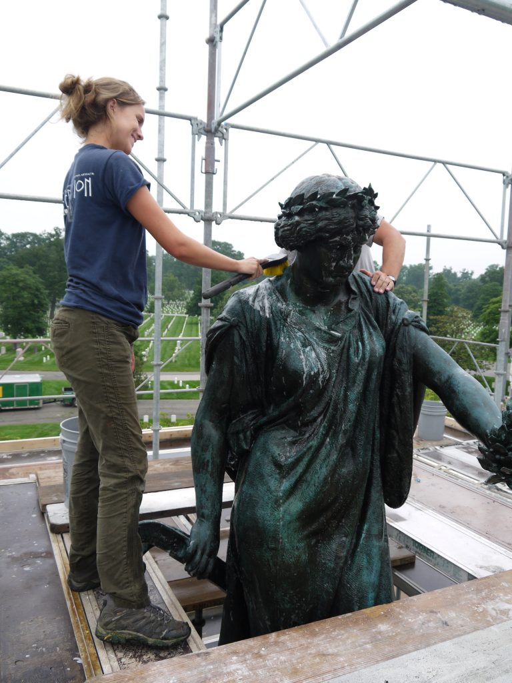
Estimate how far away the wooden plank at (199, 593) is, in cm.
297.9
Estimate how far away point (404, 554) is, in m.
3.463
